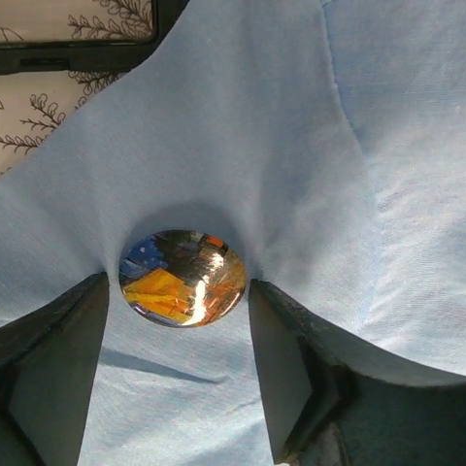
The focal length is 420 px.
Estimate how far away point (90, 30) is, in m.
0.11
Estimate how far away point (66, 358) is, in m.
0.10
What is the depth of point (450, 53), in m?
0.08
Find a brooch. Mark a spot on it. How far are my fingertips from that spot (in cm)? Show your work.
Where the fingertips would meet: at (179, 290), depth ≈ 14.9 cm
Brooch: at (183, 276), depth ≈ 13.9 cm
Ahead = object depth − fingertip depth = 13.9 − 14.9 = -1.0 cm
Right of the fingertips ≈ 0.2 cm
Down from the fingertips ≈ -0.6 cm
Total distance = √(ahead² + right² + down²) = √((-1.0)² + 0.2² + (-0.6)²) = 1.2 cm
